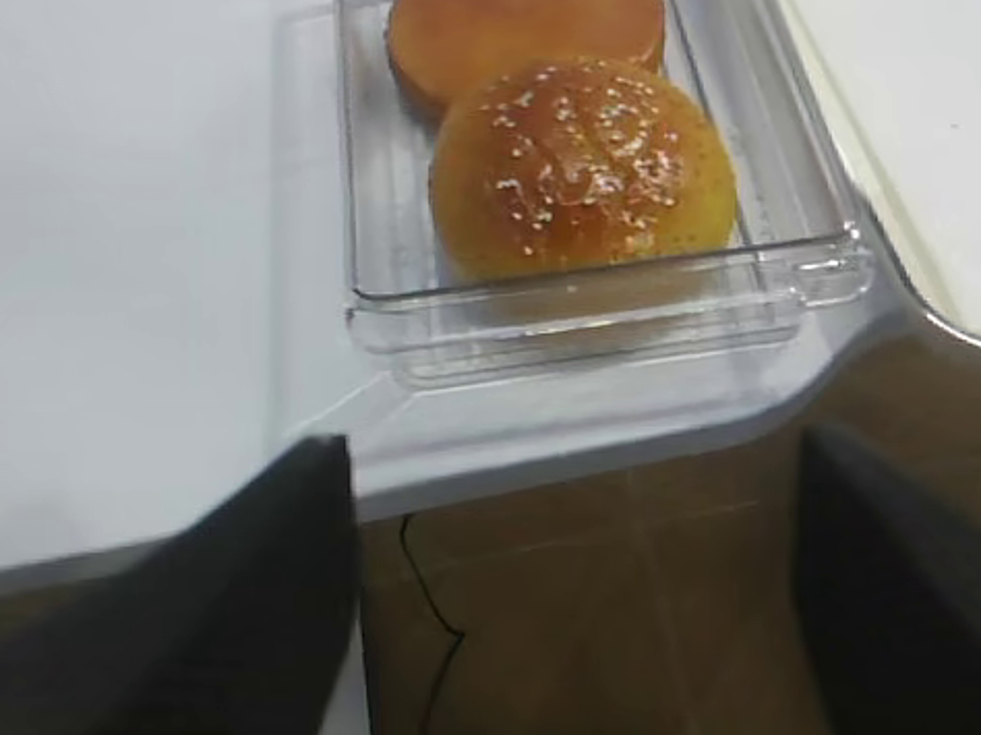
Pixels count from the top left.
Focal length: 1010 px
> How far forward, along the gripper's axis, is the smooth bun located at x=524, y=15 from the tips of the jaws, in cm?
25.6
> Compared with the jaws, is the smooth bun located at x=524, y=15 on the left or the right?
left
